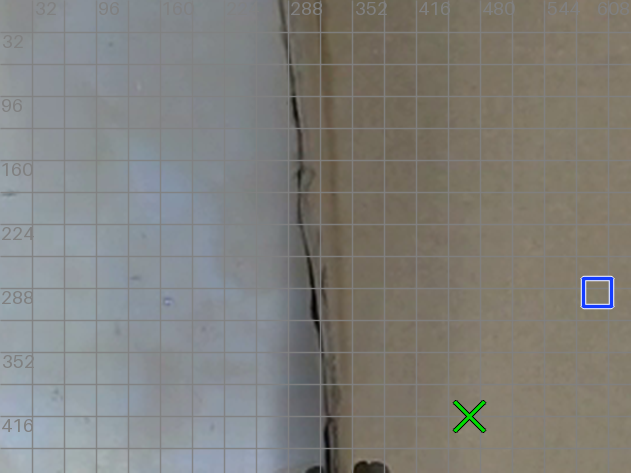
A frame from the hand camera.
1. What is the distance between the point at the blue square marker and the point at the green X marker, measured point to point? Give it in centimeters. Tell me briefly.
Looks like 3.0 centimetres.
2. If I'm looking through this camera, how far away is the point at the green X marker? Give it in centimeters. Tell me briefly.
About 17.2 centimetres.
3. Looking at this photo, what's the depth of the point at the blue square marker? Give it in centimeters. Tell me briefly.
Roughly 17.0 centimetres.
